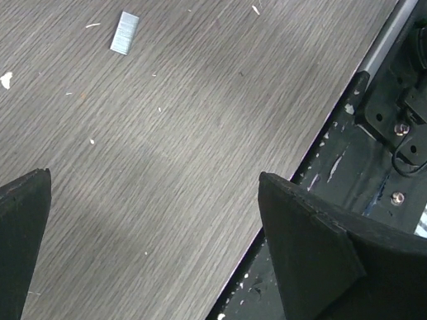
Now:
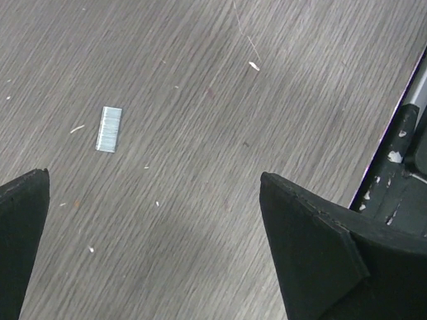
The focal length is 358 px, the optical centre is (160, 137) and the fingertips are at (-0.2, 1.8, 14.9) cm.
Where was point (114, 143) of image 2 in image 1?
[127, 46]
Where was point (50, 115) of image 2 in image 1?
[67, 5]
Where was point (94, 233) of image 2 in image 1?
[96, 127]
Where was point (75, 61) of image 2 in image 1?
out of view
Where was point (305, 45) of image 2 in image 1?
[296, 4]
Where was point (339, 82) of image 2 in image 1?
[318, 41]
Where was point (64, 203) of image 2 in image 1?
[70, 92]
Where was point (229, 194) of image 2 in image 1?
[222, 113]
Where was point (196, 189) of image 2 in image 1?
[195, 103]
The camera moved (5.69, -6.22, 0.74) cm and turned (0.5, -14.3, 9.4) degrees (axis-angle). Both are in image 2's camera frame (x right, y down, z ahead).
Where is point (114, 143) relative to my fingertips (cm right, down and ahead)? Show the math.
Match in image 1: (127, 46)
Lens distortion: small
Corrected for the turn = (127, 46) rotated by (-0.5, 14.3, -9.4) degrees = (202, 48)
Parallax in y = 48 - 143 = -95 px
Pixels from centre = 48 - 137 = -89 px
Depth = (focal length · move down - pixels from centre · move ahead) / parallax = (358 · (-6.22) - (-89) · 0.74) / (-95) = (-2226.76 - (-65.86)) / (-95) = -2160.9 / (-95) = 22.7 cm
Right of the camera = (x - centre x) · depth / focal length = (114 - 160) · 22.7 / 358 = -2.9 cm
Down from the camera = (y - centre y) · depth / focal length = (143 - 137) · 22.7 / 358 = 0.4 cm
From the fingertips = (right, down, depth) - fingertips = (-2.9, 0.4, 22.7) - (-0.2, 1.8, 14.9) = (-2.7, -1.4, 7.8) cm
Between the fingers? no
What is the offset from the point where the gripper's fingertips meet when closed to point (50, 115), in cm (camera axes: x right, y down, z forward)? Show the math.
Match in image 1: (67, 5)
Lens distortion: small
Corrected for the turn = (67, 5) rotated by (-0.5, 14.3, -9.4) degrees = (139, 23)
Parallax in y = 23 - 115 = -92 px
Pixels from centre = 23 - 137 = -114 px
Depth = (focal length · move down - pixels from centre · move ahead) / parallax = (358 · (-6.22) - (-114) · 0.74) / (-92) = (-2226.76 - (-84.36)) / (-92) = -2142.4 / (-92) = 23.3 cm
Right of the camera = (x - centre x) · depth / focal length = (50 - 160) · 23.3 / 358 = -7.2 cm
Down from the camera = (y - centre y) · depth / focal length = (115 - 137) · 23.3 / 358 = -1.4 cm
From the fingertips = (right, down, depth) - fingertips = (-7.2, -1.4, 23.3) - (-0.2, 1.8, 14.9) = (-7.0, -3.2, 8.4) cm
Between the fingers? no
